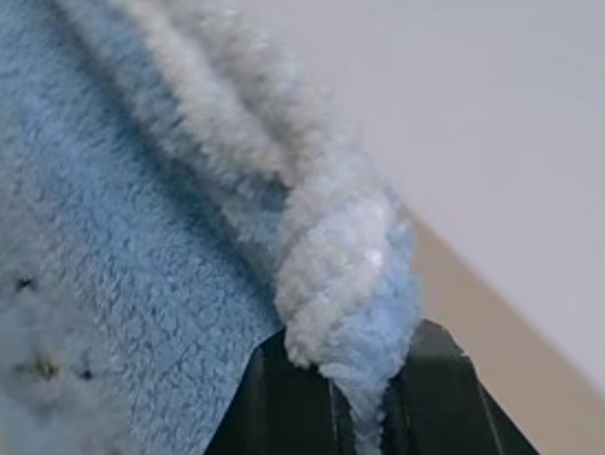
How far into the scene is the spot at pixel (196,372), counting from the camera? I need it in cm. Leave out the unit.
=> 10.3
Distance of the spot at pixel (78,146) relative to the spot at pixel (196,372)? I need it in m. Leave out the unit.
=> 0.032
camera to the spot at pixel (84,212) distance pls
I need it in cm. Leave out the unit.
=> 10.9
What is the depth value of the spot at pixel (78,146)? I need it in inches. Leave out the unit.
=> 4.3
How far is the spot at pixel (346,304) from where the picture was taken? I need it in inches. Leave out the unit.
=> 3.0
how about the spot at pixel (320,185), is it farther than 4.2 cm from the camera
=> Yes.
